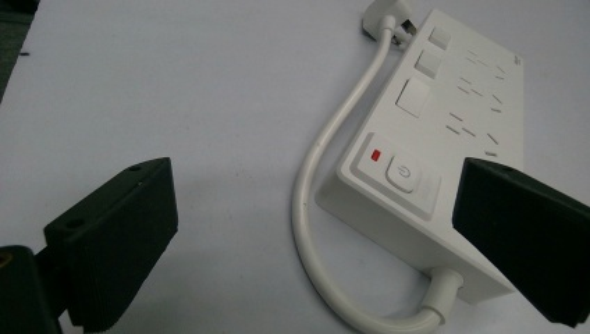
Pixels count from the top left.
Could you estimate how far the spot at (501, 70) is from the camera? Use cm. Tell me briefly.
The depth at the spot at (501, 70) is 21.7 centimetres.
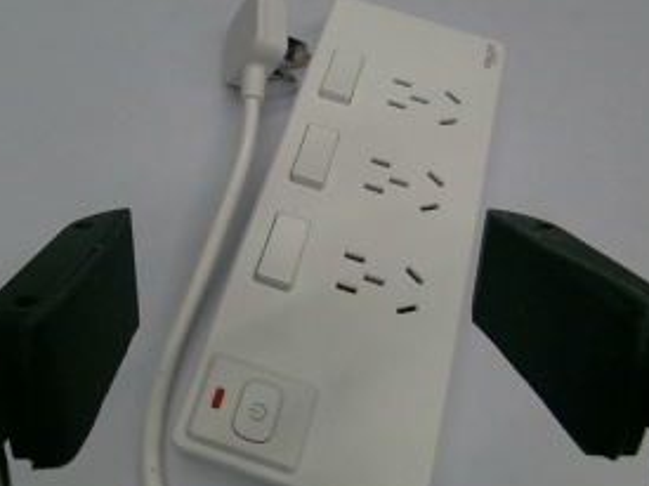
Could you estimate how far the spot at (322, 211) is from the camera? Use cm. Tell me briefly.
The depth at the spot at (322, 211) is 19.9 centimetres.
